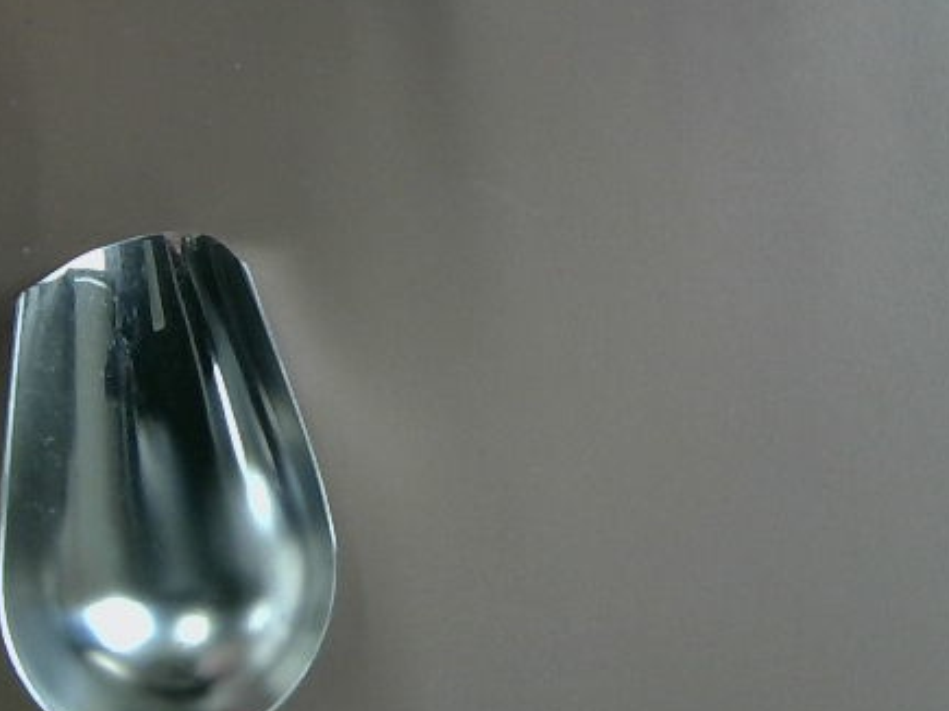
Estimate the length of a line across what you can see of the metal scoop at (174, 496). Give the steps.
Actual size: about 9.3 cm
Edge pixels: (1, 496), (326, 496)
Apparent size = 326 - 1 = 325 px
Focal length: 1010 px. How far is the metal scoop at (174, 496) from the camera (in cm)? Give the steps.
Distance = focal length * actual size / apparent size = 1010 * 9.3 / 325 = 28.9 cm
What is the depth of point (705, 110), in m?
0.320
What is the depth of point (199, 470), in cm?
29.5
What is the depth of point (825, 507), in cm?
32.6
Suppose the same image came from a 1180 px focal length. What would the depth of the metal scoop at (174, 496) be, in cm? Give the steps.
Distance = focal length * actual size / apparent size = 1180 * 9.3 / 325 = 33.8 cm
